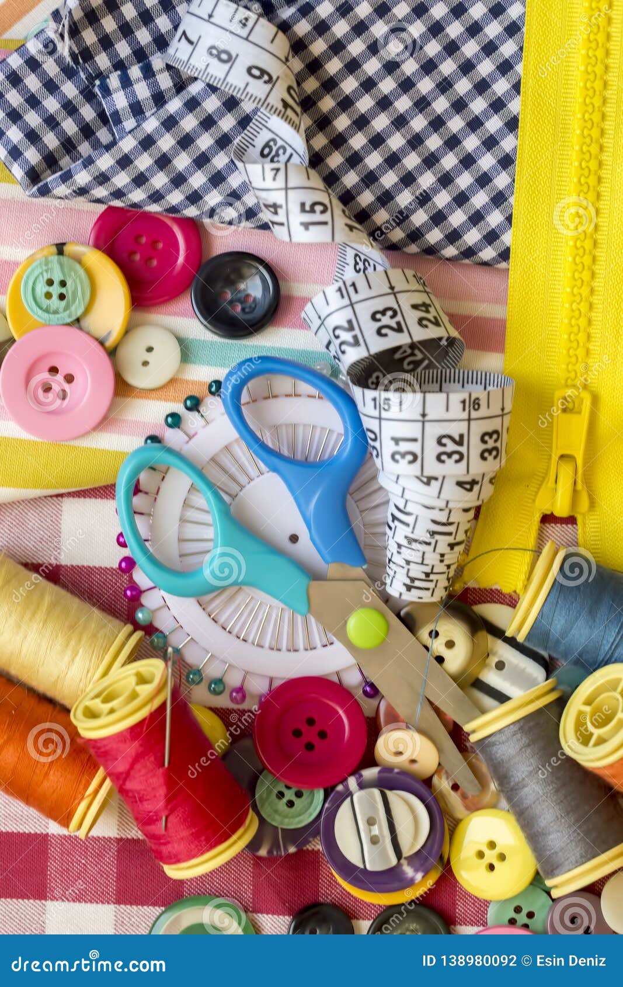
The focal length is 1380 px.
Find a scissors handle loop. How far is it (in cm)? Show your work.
Position in the image: (303, 475)
Opposite edges: (258, 356), (361, 563)
Size in the image = sqrt((361 - 258)^2 + (563 - 356)^2) = 231 px
Real size ≈ 5.4 cm
Distance from the camera = focal length * real size / size in the image = 1380 * 5.4 / 231 = 32.3 cm
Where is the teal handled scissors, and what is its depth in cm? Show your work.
Position in the image: (330, 543)
Opposite edges: (223, 383), (478, 789)
Size in the image = sqrt((478 - 223)^2 + (789 - 383)^2) = 479 px
Real size ≈ 11.2 cm
Distance from the camera = focal length * real size / size in the image = 1380 * 11.2 / 479 = 32.3 cm
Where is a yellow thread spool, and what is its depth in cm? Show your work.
Position in the image: (128, 712)
Opposite edges: (107, 676), (221, 864)
Size in the image = sqrt((221 - 107)^2 + (864 - 676)^2) = 220 px
Real size ≈ 4.9 cm
Distance from the camera = focal length * real size / size in the image = 1380 * 4.9 / 220 = 30.7 cm
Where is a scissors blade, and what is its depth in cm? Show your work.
Position in the image: (390, 654)
Opposite edges: (313, 581), (463, 723)
Size in the image = sqrt((463 - 313)^2 + (723 - 581)^2) = 207 px
Real size ≈ 4.8 cm
Distance from the camera = focal length * real size / size in the image = 1380 * 4.8 / 207 = 32.0 cm
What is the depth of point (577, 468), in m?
0.328
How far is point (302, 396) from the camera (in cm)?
33.2
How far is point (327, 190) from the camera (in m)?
0.321
